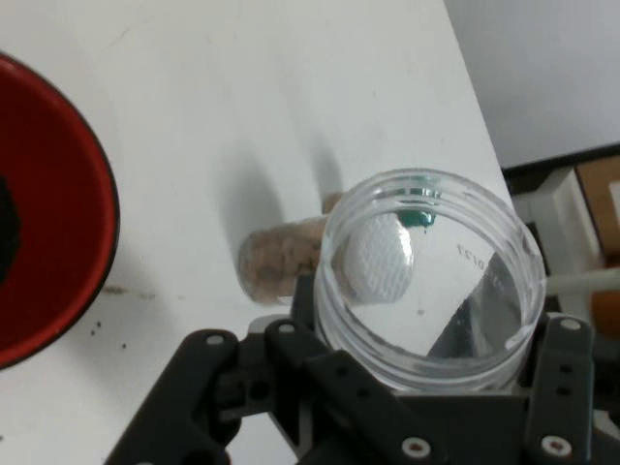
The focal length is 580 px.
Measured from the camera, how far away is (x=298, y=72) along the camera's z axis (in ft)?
1.765

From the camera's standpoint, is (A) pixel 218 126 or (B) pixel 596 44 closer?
(A) pixel 218 126

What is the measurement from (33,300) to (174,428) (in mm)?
233

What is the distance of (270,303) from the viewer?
45.1 cm

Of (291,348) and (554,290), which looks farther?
(554,290)

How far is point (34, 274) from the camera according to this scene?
1.049 feet

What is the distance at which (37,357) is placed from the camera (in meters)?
0.338

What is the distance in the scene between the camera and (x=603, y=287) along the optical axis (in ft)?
3.748

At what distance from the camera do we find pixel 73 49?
382mm

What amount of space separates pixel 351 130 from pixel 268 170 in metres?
0.128

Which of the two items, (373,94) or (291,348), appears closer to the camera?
(291,348)

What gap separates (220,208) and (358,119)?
21.1 cm

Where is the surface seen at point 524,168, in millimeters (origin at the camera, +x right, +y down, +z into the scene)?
(346, -103, 955)

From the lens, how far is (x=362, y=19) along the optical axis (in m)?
0.625

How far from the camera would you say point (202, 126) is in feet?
1.469

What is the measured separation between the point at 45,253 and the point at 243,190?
0.580 feet

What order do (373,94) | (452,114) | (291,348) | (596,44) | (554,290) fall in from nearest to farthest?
(291,348) → (373,94) → (452,114) → (596,44) → (554,290)

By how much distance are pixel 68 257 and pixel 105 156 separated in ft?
0.189

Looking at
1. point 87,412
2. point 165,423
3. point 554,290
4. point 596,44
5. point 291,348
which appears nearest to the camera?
point 165,423

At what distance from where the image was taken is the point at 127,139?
400 mm

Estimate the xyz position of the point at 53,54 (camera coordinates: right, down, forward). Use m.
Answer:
(-0.162, -0.112, 0.372)

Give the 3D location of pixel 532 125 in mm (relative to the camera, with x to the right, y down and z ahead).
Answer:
(441, -212, 1175)

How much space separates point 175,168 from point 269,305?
0.129 metres
